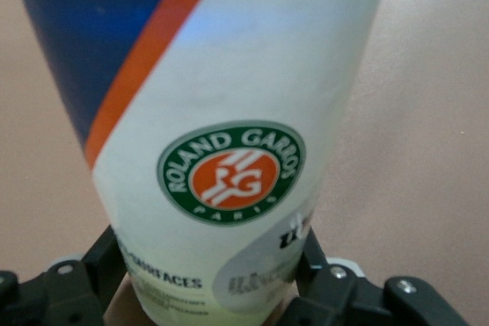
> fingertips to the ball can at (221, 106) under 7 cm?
No.
